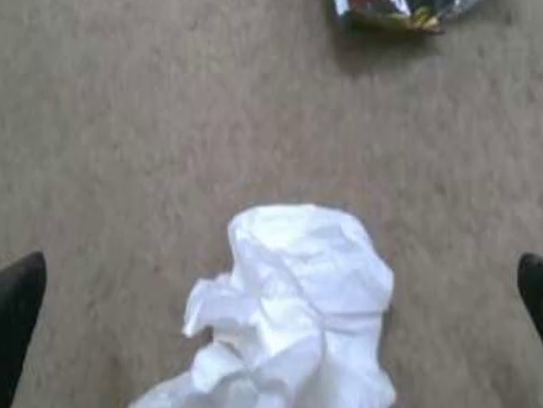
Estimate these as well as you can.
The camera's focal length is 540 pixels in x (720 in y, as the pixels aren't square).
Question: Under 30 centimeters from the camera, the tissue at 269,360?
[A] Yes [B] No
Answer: [A] Yes

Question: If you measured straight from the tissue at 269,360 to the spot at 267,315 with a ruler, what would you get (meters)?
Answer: 0.011 meters

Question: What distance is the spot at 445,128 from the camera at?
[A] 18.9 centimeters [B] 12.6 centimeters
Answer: [A] 18.9 centimeters

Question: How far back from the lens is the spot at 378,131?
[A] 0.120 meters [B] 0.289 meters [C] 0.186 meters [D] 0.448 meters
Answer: [C] 0.186 meters

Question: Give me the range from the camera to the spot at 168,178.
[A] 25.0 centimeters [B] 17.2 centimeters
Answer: [B] 17.2 centimeters

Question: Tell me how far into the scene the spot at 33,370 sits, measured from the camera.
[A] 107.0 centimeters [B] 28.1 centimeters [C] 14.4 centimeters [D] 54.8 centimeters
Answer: [C] 14.4 centimeters

